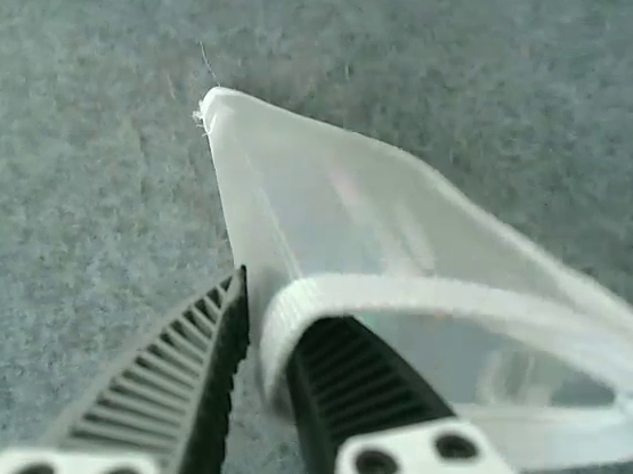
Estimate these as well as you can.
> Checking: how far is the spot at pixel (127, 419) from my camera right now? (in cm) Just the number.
8.4
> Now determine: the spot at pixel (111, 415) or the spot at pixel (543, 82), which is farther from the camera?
spot at pixel (543, 82)
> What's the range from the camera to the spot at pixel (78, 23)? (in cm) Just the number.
30.2
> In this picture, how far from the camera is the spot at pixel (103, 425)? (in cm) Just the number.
8.2
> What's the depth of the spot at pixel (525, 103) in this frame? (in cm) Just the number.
34.6
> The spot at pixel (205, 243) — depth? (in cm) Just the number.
30.2
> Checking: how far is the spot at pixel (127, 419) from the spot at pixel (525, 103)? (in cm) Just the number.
33.4
